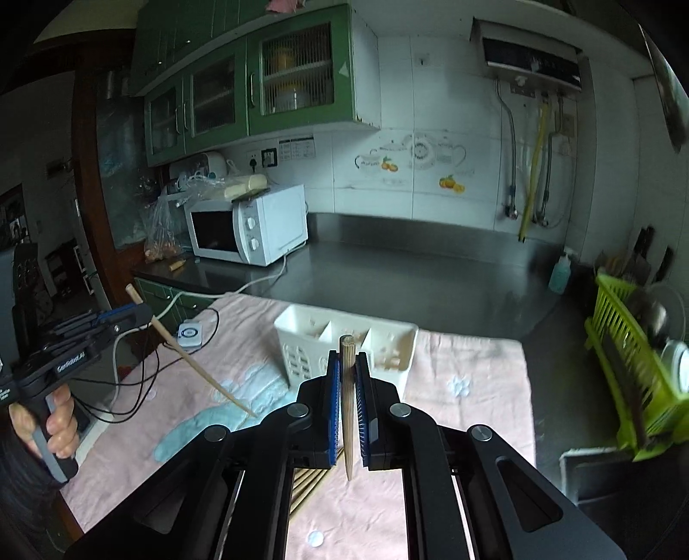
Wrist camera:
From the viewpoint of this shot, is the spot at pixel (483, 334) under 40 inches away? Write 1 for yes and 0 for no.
1

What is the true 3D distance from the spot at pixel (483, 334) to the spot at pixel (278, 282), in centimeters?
61 centimeters.

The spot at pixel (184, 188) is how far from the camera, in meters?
1.08 meters.

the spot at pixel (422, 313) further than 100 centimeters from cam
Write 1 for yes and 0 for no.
0

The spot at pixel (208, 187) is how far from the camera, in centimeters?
89 centimeters.

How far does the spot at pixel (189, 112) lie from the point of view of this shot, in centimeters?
74 centimeters.

